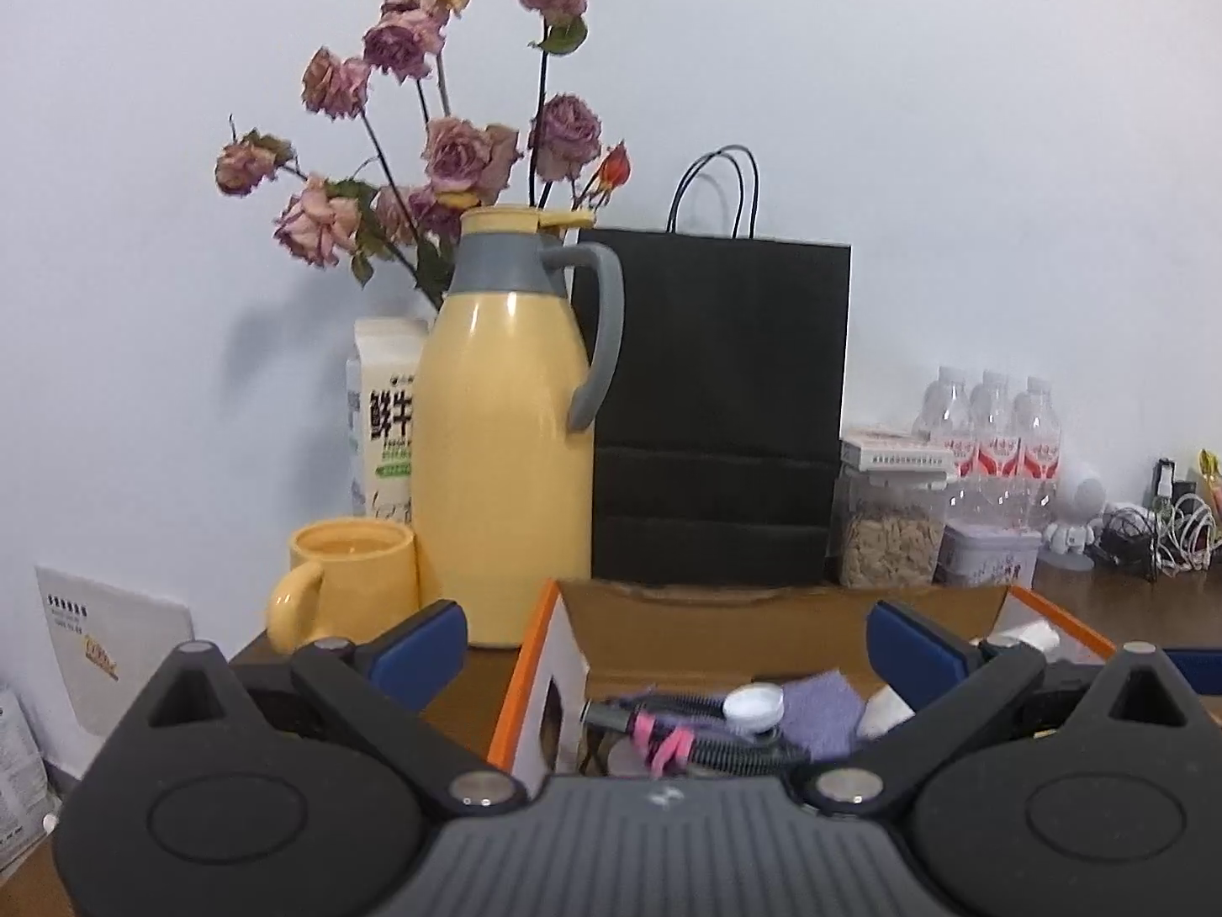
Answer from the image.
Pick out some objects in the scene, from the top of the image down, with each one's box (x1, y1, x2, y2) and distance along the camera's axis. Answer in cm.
dried rose: [364, 9, 444, 82]; 36.0 cm
dried rose: [303, 47, 371, 119]; 41.6 cm
dried rose: [529, 94, 601, 181]; 44.3 cm
dried rose: [422, 116, 521, 204]; 41.5 cm
dried rose: [215, 132, 288, 196]; 43.2 cm
dried rose: [275, 175, 359, 268]; 40.0 cm
dried rose: [408, 184, 463, 245]; 43.6 cm
dried rose: [373, 186, 415, 246]; 50.3 cm
yellow thermos jug: [411, 206, 624, 646]; 40.6 cm
black paper bag: [581, 229, 849, 586]; 56.4 cm
milk carton: [346, 318, 429, 523]; 47.3 cm
plastic water bottle: [913, 366, 976, 514]; 65.9 cm
plastic water bottle: [970, 370, 1020, 527]; 64.2 cm
plastic water bottle: [1014, 378, 1062, 530]; 65.4 cm
clear plastic food container: [833, 465, 948, 588]; 56.5 cm
yellow mug: [267, 517, 419, 654]; 37.4 cm
purple cloth: [780, 670, 865, 761]; 30.8 cm

